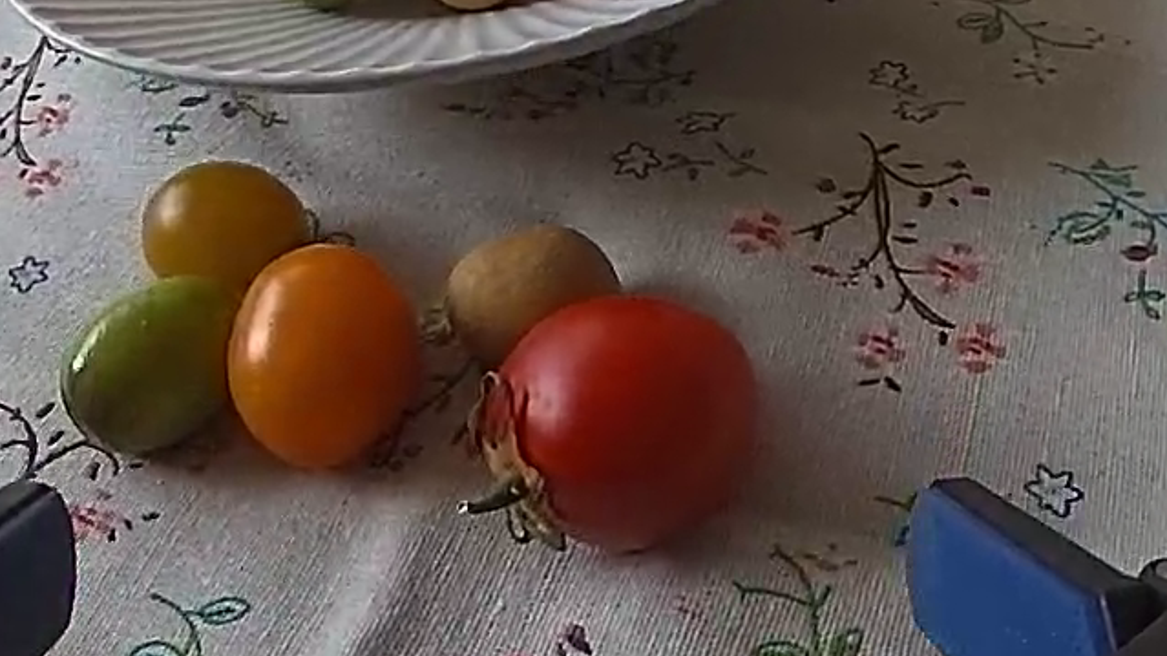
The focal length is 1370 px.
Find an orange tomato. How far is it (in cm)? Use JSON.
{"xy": [324, 353], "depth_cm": 21.1}
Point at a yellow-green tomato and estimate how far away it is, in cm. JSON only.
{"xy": [221, 225], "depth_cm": 24.0}
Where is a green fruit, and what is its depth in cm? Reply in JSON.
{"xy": [145, 366], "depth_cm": 21.6}
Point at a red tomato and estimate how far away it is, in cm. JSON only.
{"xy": [625, 424], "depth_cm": 18.3}
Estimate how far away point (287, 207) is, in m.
0.245
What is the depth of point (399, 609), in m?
0.196
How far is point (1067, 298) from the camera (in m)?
0.222
